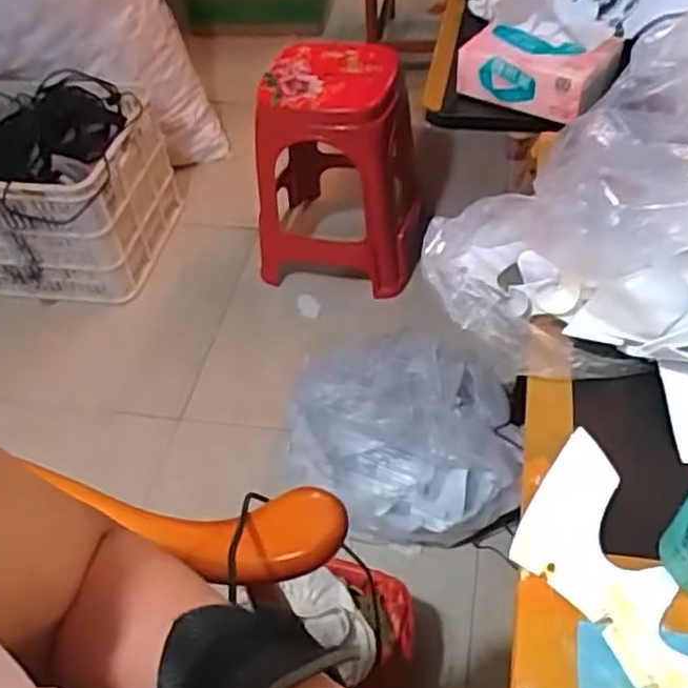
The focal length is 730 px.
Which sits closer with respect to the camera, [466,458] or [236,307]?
[466,458]

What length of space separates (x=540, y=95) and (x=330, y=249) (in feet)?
2.958

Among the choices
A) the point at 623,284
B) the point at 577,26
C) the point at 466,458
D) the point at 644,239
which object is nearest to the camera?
the point at 644,239

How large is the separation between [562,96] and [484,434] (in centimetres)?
66.1

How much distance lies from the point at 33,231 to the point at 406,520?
887mm

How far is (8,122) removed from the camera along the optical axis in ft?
4.715

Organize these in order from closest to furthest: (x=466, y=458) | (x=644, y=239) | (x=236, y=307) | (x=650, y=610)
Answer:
(x=650, y=610) → (x=644, y=239) → (x=466, y=458) → (x=236, y=307)

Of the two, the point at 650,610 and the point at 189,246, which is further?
the point at 189,246

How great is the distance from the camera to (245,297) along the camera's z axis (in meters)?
1.685

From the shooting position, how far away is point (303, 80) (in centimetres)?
135.9

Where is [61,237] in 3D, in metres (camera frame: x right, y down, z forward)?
(-0.542, -0.204, 1.428)

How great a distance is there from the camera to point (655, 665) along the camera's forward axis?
36.9 cm

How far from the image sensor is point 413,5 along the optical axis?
2.293m

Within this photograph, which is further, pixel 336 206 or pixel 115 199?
pixel 336 206

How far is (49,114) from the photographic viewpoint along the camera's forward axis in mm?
1440

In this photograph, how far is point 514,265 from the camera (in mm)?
589

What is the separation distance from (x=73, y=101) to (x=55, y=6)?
0.166 meters

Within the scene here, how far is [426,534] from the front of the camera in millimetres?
1191

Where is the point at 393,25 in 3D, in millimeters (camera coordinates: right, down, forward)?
(154, -969, 2284)

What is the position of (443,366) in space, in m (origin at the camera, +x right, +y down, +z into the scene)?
(0.180, 0.042, 1.319)

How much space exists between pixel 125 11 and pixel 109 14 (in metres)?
0.044

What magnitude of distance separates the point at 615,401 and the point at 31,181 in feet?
3.908

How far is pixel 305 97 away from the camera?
1354 mm
